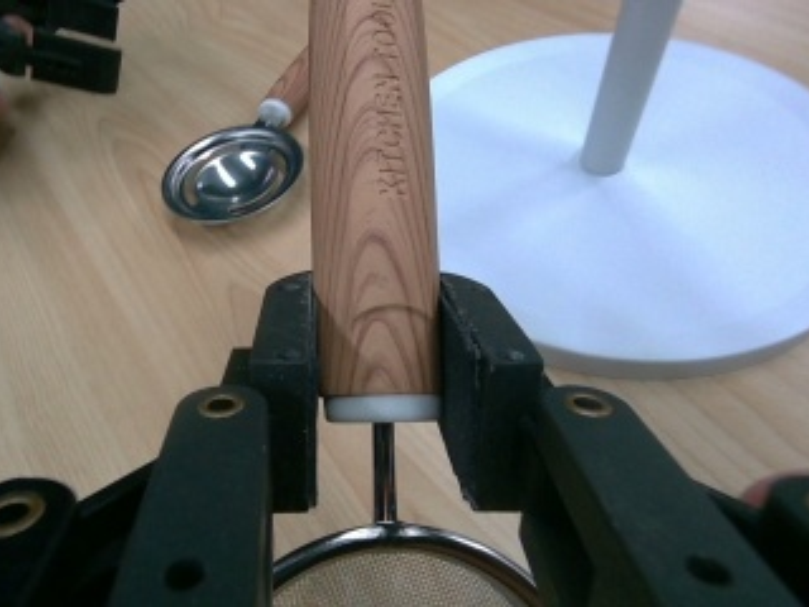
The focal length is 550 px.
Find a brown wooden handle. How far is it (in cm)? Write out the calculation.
Position in the image: (372, 137)
Edge pixels: (311, 199), (434, 194)
Size in the image = √((434 − 311)² + (199 − 194)²) = 123 px
Physical size ≈ 2.3 cm
Distance = focal length × physical size / size in the image = 550 × 2.3 / 123 = 10.3 cm
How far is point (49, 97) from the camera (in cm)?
37.0
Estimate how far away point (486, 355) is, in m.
0.076
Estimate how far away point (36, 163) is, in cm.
32.7
